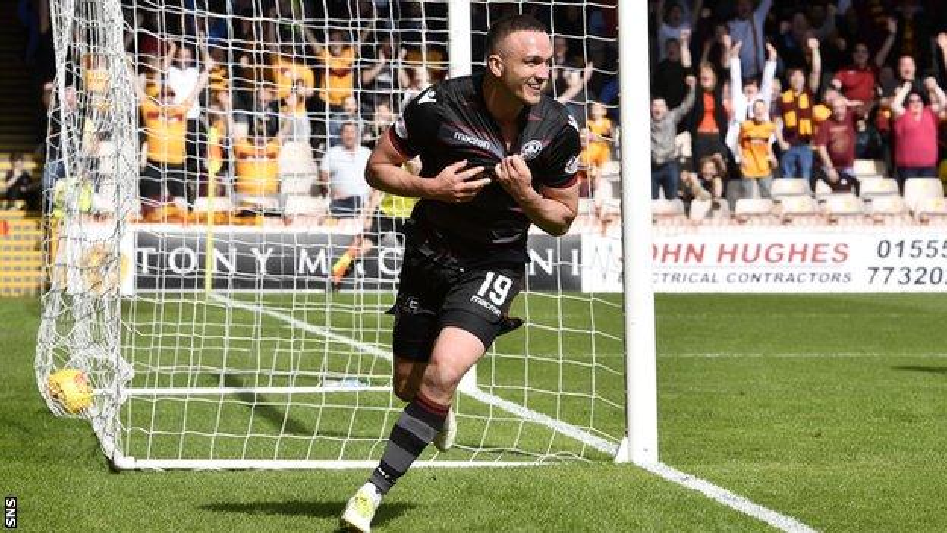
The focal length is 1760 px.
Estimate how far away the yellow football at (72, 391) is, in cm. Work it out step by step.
Edges: (48, 391), (92, 391)
Real size ~ 26.5 cm
Apparent size = 92 - 48 = 44 px
Depth = focal length * real size / apparent size = 1760 * 26.5 / 44 = 1060.0 cm
